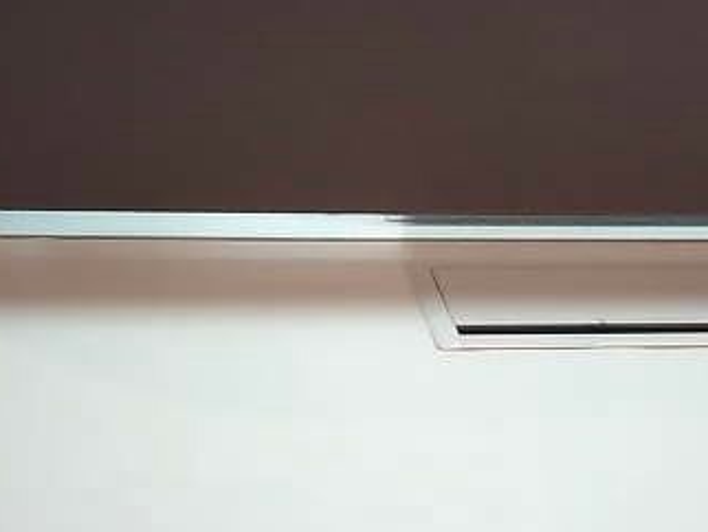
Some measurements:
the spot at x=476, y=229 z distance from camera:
0.68m
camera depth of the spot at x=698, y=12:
0.60m
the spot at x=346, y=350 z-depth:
0.52m
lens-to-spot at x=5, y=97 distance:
0.60m
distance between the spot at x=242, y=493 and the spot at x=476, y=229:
0.33m
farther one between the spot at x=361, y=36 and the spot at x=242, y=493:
the spot at x=361, y=36
